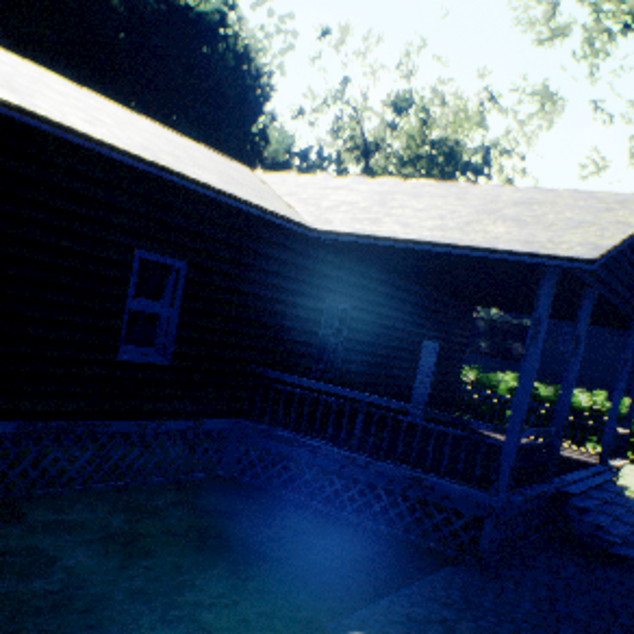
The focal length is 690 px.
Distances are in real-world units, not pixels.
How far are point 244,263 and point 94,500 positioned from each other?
459cm

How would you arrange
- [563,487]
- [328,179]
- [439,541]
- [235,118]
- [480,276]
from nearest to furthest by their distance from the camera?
[439,541]
[563,487]
[480,276]
[328,179]
[235,118]

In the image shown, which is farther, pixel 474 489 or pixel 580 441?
pixel 580 441

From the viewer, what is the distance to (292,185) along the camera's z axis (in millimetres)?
16421

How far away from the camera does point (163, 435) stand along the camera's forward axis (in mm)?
11024

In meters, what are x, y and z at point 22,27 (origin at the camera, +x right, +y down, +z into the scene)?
(-15.16, -14.65, 38.65)

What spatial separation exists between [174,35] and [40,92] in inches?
1485

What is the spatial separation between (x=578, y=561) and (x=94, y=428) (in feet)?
26.1

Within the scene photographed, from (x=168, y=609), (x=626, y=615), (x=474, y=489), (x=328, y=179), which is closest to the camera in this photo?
(x=168, y=609)

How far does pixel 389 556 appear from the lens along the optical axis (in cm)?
942

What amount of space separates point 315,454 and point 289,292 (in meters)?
3.24

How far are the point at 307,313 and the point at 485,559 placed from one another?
19.5ft

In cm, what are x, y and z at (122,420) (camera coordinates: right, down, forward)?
(-285, 156, 1018)

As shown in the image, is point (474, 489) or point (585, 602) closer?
point (585, 602)

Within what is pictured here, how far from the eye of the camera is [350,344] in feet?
50.0

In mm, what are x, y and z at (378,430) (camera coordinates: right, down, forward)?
(1382, 2580, 15136)

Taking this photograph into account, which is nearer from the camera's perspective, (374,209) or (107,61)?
(374,209)

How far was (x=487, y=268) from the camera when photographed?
1181 cm

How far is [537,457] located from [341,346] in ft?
17.2

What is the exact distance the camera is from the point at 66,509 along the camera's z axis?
8.96 metres

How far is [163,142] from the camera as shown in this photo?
12.4 metres

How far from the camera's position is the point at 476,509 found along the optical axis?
389 inches

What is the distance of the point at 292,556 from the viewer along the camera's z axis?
28.5 ft
